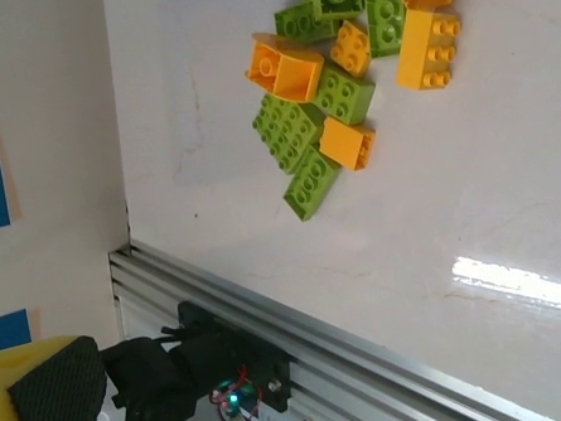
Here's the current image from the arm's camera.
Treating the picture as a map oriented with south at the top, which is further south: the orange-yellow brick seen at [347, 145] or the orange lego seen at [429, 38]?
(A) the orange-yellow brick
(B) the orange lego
(B)
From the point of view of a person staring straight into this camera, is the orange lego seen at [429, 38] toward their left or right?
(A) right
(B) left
(B)
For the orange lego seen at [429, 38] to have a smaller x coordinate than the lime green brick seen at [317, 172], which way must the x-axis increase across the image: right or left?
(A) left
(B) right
(A)
